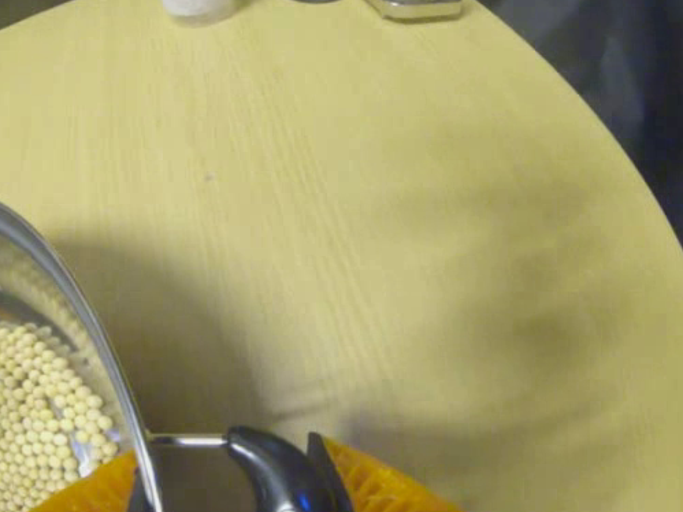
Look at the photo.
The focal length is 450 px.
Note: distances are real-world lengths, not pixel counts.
How far apart, point to point, are the point at (130,185) and the point at (200,178)? 4.3 cm.
What is the distance between the point at (190,305) and the point at (523,28), measured point to point? 73.3 cm.
Which object, the point at (504,322) or the point at (130,185), has more distance to the camera? The point at (130,185).
When you look at this picture and think about how far things are from the camera, which would you say is nearer, the point at (565,277) or the point at (523,28)? The point at (565,277).
